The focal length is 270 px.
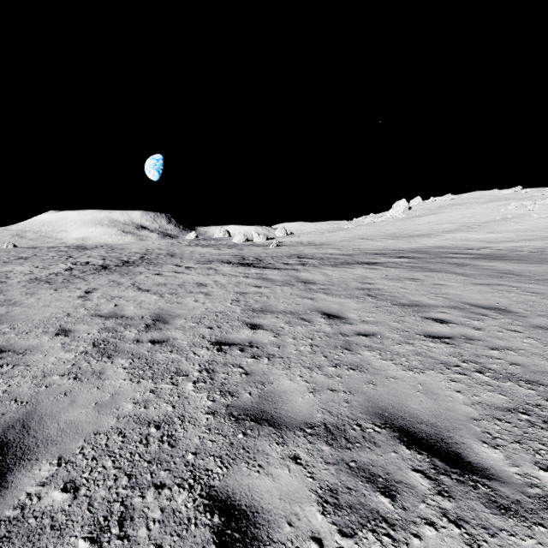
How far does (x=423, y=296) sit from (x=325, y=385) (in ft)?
19.3

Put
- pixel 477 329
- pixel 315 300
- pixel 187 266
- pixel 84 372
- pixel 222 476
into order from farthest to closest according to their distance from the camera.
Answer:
pixel 187 266, pixel 315 300, pixel 477 329, pixel 84 372, pixel 222 476

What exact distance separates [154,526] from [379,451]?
1.99 metres

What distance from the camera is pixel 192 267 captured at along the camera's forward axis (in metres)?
16.2

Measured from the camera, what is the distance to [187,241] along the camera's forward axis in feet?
174

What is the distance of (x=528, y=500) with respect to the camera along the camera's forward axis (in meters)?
2.14

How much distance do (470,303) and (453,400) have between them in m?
5.10

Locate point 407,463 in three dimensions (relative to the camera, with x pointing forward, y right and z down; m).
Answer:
(2.49, 1.21, 1.73)

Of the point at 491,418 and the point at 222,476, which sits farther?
the point at 491,418

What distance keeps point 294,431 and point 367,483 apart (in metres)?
0.84

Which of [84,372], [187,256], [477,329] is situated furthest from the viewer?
[187,256]

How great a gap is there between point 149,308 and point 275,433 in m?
5.94

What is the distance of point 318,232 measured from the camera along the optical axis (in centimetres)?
5406

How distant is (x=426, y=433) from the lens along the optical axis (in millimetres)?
2848

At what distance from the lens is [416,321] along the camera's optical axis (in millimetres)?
6137

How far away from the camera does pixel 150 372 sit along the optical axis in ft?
13.7

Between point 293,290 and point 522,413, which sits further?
point 293,290

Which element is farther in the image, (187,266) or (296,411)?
(187,266)

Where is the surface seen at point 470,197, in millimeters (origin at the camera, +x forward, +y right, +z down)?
(47406, 33999, -13259)

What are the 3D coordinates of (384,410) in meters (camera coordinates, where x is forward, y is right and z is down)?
(3.21, 1.30, 1.60)

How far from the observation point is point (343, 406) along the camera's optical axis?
10.8 ft

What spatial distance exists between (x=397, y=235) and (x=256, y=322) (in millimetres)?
32258

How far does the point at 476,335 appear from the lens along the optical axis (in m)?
5.32
